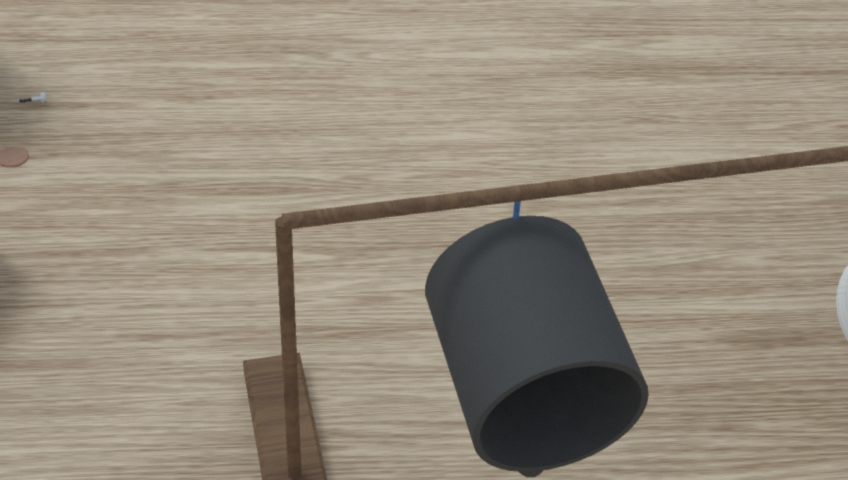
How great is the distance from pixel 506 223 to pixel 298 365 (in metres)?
0.182

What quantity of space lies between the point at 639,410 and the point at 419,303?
0.222 m

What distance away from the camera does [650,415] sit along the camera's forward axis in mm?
673

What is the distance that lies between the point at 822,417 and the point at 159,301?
0.361 metres

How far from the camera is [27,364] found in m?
0.683

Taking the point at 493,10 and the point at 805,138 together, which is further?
the point at 493,10

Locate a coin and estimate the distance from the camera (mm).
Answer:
(13, 156), 807 mm

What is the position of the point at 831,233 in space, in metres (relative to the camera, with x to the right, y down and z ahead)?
(0.246, -0.004, 0.786)

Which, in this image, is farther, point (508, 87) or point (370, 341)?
point (508, 87)

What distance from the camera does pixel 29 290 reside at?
0.724 meters

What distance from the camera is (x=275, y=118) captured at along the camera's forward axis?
85.0 cm

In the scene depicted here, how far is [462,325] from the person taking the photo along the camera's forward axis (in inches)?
20.59

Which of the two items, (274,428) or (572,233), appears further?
(274,428)

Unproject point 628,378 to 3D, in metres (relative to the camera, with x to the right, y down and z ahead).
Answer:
(0.084, 0.057, 0.533)

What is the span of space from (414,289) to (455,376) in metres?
0.212

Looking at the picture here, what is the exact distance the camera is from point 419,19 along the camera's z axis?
37.20 inches

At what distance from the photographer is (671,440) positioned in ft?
2.170

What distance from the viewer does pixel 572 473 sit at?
25.33 inches
